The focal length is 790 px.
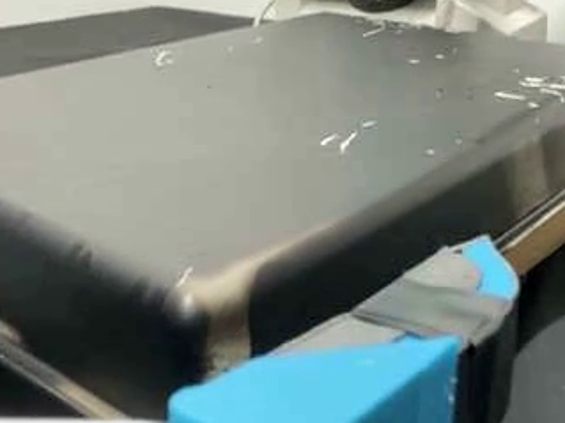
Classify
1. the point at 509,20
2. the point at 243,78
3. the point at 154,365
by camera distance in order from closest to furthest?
the point at 154,365 → the point at 243,78 → the point at 509,20

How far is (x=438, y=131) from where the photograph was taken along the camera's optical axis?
0.341 metres

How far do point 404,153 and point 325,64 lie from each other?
151mm

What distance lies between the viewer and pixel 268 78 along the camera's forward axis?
1.402ft

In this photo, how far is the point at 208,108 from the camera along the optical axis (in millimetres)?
382

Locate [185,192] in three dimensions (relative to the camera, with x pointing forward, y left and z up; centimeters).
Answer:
(29.3, 3.5, 0.7)

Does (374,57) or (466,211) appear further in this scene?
(374,57)

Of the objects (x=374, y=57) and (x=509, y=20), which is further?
(x=509, y=20)

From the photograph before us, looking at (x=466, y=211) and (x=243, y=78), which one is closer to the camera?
(x=466, y=211)

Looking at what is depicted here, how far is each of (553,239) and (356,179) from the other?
199 mm

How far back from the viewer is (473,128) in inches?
13.52

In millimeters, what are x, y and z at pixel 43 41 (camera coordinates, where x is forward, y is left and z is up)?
(1034, 297, 215)

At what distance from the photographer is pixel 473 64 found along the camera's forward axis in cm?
44.1

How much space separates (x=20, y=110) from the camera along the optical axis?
0.386 meters

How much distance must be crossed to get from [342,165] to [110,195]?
0.087m

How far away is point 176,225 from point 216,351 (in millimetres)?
52

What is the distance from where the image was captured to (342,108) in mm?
374

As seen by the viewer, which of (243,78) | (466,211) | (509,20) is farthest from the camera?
(509,20)

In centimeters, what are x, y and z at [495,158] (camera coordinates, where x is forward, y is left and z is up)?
(33.1, -9.1, 2.3)

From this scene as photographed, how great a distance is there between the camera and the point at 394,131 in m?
0.343

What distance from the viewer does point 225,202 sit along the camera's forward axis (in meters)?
0.282

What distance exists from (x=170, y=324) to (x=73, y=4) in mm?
1078

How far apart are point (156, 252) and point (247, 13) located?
0.925 meters
